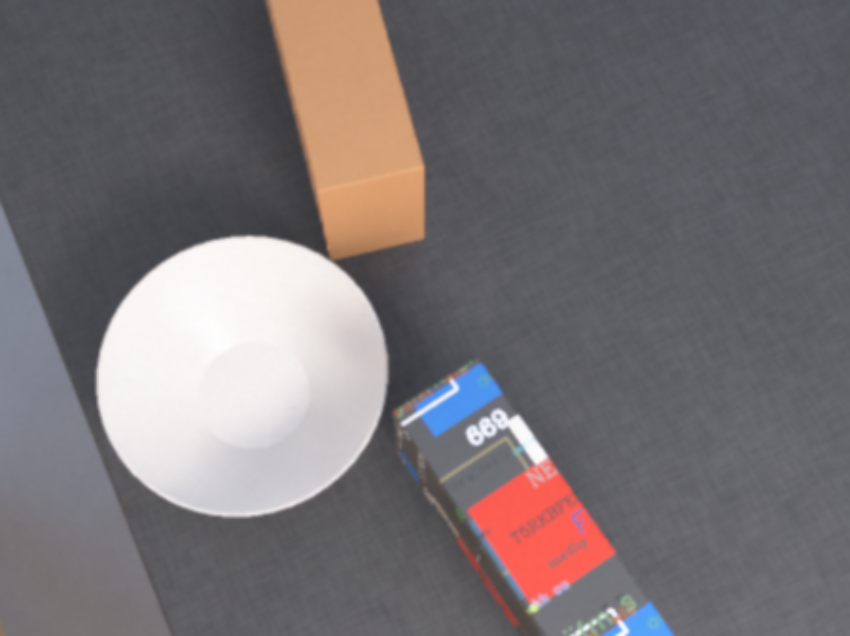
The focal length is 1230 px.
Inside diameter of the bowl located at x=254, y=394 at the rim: 15.0cm
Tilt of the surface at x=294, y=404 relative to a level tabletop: 0°
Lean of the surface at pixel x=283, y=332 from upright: 49°
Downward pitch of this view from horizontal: 72°
